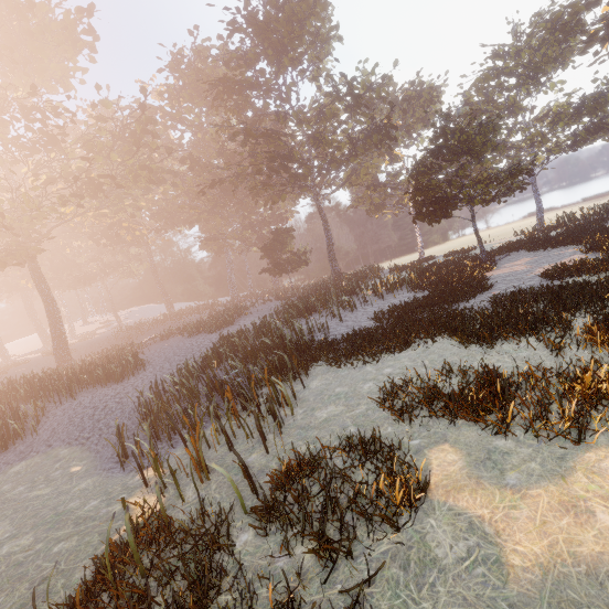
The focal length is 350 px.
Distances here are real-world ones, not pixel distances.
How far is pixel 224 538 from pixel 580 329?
886cm

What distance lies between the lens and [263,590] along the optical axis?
4.47 m

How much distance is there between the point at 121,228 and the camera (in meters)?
46.6

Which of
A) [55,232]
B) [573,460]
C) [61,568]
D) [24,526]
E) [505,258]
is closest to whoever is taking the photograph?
[573,460]

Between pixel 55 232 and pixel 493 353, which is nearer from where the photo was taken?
pixel 493 353

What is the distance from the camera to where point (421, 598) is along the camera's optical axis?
3.75 meters

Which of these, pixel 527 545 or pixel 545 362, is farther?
pixel 545 362

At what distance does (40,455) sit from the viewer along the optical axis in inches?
537

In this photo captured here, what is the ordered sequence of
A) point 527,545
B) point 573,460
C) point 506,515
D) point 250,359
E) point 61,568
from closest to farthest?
point 527,545 → point 506,515 → point 573,460 → point 61,568 → point 250,359

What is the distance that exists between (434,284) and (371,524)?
1644 centimetres

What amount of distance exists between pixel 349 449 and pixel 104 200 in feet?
127

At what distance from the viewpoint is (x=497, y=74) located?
99.6 ft

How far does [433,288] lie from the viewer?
18.1 metres

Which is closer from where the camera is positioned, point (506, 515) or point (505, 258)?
point (506, 515)

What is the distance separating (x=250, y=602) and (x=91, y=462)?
1048 cm

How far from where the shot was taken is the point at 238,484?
6.90 meters

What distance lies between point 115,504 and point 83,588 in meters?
2.41

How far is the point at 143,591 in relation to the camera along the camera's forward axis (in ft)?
15.3

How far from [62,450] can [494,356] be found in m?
15.3

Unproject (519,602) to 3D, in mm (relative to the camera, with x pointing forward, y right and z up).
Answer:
(3414, 2052, -2843)

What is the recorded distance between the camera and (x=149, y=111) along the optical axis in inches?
1818

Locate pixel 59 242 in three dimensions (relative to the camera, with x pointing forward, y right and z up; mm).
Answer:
(51157, -35176, 9024)

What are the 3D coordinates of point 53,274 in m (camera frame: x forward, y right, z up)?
(53.87, -37.76, 4.65)
